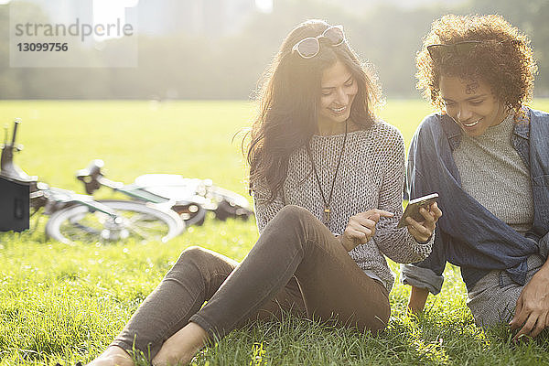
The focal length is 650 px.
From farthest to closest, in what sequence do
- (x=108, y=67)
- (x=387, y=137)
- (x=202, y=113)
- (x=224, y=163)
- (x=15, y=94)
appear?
(x=108, y=67) → (x=15, y=94) → (x=202, y=113) → (x=224, y=163) → (x=387, y=137)

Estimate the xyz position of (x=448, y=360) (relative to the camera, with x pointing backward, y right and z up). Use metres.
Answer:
(-2.76, 0.74, -0.76)

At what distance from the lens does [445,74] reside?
2.91 m

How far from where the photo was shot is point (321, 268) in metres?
2.67

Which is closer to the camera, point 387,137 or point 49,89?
point 387,137

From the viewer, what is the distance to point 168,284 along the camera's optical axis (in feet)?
8.79

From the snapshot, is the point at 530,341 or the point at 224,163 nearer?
the point at 530,341

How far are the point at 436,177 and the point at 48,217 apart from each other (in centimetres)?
412

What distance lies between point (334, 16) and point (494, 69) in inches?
2711

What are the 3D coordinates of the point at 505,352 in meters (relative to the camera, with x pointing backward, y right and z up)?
(-2.74, 0.98, -0.72)

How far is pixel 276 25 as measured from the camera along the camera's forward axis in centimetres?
6762

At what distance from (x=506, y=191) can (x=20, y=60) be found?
44.7m

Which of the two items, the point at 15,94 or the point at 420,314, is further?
the point at 15,94

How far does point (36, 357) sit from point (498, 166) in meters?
2.32

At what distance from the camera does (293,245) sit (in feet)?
8.46

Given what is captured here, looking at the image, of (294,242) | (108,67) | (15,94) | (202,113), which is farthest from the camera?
(108,67)

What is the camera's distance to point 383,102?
3113 millimetres

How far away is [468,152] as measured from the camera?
3.16 meters

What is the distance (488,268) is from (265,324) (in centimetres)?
110

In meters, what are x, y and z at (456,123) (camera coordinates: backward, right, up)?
(-3.16, 0.89, 0.29)

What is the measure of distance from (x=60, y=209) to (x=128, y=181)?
3712 millimetres

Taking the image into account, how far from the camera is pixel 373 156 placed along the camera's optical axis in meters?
3.07

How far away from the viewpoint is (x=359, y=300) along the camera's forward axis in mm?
2791
